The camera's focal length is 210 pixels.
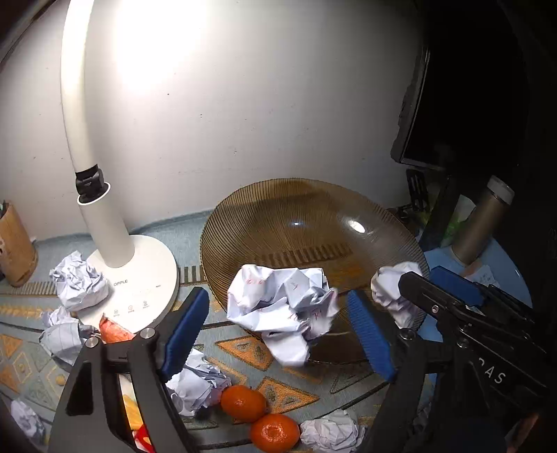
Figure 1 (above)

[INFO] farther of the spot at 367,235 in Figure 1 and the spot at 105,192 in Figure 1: The spot at 367,235 in Figure 1.
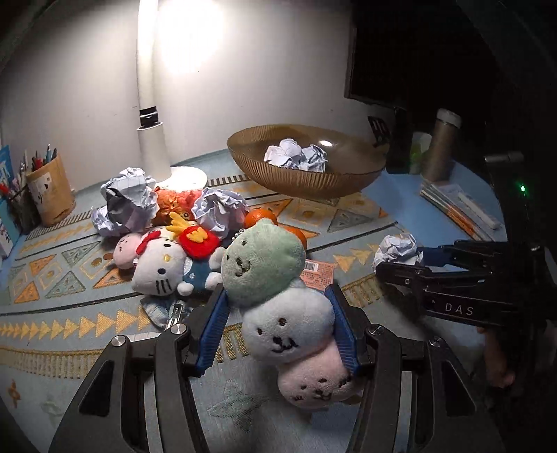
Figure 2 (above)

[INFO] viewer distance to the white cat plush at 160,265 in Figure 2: 16.1 cm.
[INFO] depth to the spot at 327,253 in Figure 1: 31.0 cm.
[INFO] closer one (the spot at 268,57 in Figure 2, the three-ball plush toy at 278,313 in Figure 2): The three-ball plush toy at 278,313 in Figure 2.
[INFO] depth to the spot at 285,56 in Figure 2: 33.1 cm.
